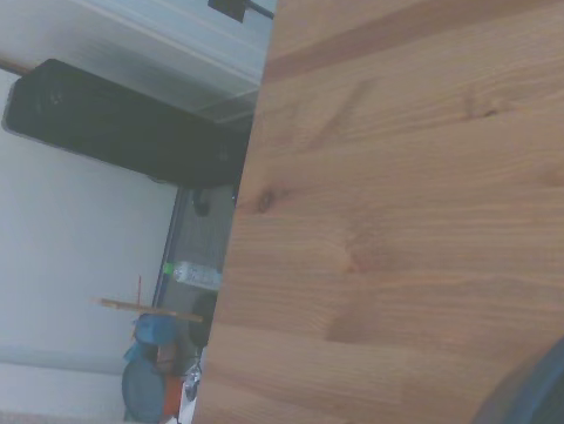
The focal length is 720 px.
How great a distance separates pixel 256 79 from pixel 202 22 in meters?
0.214

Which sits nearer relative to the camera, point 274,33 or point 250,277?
point 250,277

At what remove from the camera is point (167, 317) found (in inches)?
88.35

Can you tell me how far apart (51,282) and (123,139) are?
69.8cm

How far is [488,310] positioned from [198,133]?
6.096 feet

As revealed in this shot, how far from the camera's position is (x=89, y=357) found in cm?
254.0

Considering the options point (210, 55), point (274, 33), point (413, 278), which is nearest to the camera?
point (413, 278)

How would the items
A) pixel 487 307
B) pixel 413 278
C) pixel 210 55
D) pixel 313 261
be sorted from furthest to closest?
pixel 210 55 > pixel 313 261 > pixel 413 278 > pixel 487 307

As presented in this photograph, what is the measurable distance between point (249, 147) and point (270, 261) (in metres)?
0.124

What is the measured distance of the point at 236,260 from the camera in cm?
60.2

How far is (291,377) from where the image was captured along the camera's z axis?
19.72 inches

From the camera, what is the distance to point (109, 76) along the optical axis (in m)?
2.318

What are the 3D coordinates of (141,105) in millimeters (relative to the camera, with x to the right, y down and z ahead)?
(-396, -301, 2070)

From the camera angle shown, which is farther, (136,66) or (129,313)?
(129,313)

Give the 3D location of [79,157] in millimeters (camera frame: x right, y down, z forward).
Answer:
(-706, -187, 2561)

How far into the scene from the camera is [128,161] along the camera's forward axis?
6.952ft

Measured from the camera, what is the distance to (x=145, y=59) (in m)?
2.101

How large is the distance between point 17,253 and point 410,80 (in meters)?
2.190

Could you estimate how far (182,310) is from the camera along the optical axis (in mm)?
2534

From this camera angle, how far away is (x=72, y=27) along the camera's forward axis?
1989 mm

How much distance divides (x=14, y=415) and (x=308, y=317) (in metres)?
0.238

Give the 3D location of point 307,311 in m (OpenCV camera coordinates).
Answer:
(0.018, 0.070, 0.505)

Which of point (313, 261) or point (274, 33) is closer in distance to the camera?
point (313, 261)
